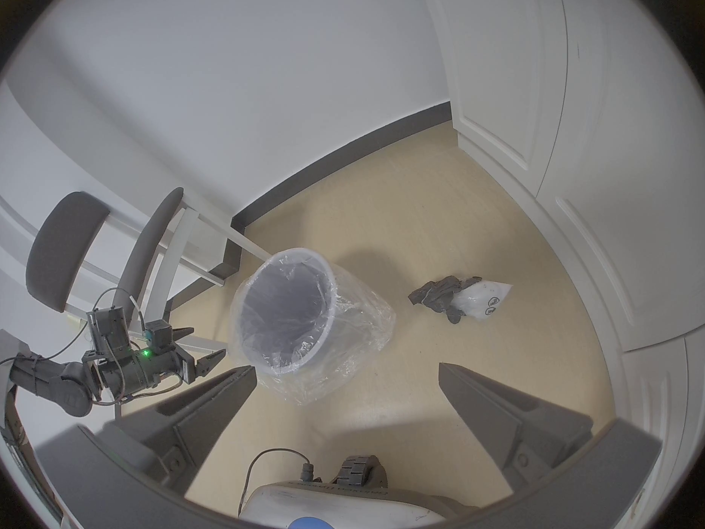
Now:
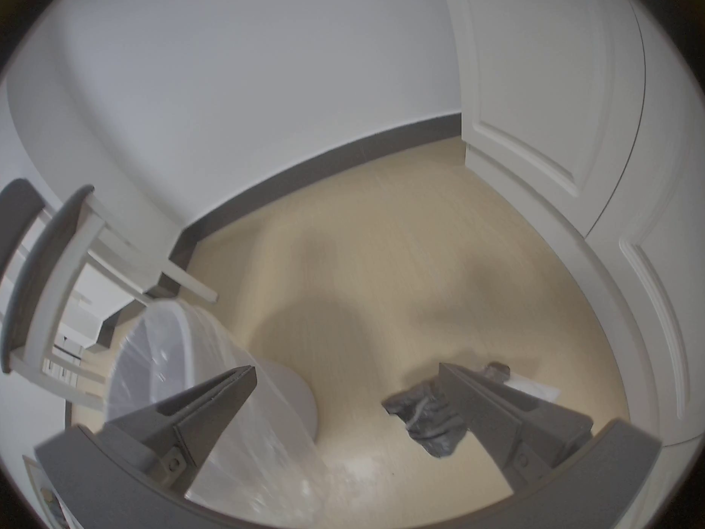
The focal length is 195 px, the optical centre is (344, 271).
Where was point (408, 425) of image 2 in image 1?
[423, 301]
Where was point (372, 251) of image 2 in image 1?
[393, 217]
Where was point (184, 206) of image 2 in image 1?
[233, 197]
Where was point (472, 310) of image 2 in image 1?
[460, 248]
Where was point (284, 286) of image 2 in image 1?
[334, 247]
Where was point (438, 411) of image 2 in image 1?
[437, 291]
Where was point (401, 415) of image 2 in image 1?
[419, 299]
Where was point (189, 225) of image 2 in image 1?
[238, 213]
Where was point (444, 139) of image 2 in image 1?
[441, 124]
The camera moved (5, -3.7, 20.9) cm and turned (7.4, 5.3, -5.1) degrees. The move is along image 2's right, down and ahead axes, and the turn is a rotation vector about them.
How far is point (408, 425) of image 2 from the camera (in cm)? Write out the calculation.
In image 1: (423, 301)
Lens distortion: too large to triangulate
Depth ≈ 16.2 cm
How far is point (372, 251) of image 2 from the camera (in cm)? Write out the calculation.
In image 1: (393, 217)
Lens distortion: small
Corrected for the turn = (393, 217) rotated by (-7.4, -5.3, 5.1) degrees = (377, 248)
Parallax in x = 377 − 372 = 5 px, too small to triangulate
Depth ≈ 42.2 cm
